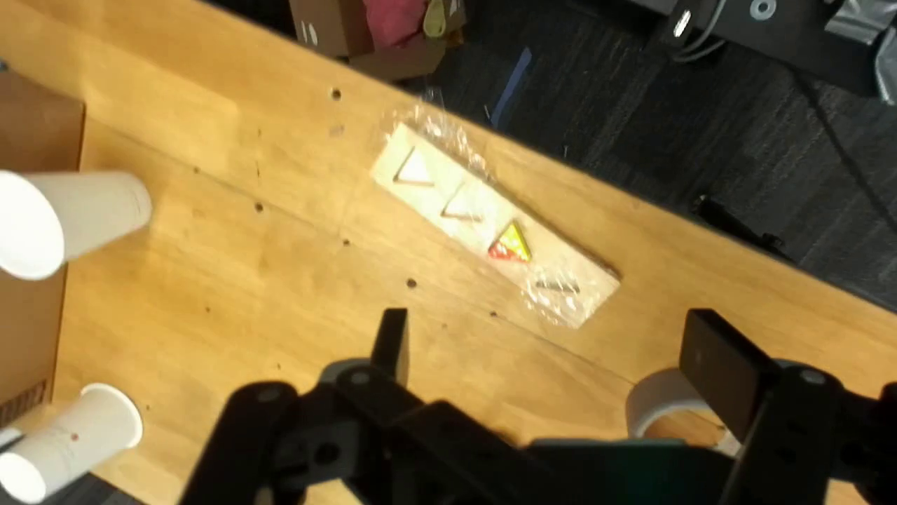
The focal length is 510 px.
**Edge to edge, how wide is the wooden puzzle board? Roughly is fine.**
roughly 53 millimetres

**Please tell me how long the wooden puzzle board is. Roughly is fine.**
It comes to about 214 millimetres.

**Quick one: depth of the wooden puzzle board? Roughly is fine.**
Roughly 412 millimetres.

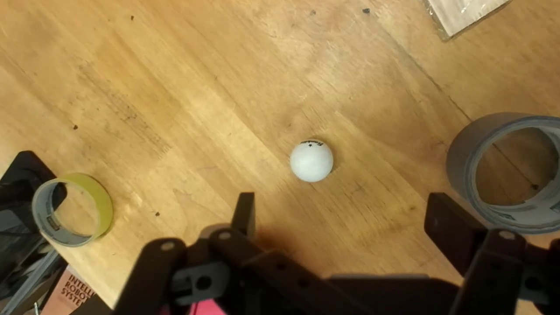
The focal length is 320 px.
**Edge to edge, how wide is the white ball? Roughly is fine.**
roughly 38 millimetres

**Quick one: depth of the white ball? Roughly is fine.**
Roughly 282 millimetres.

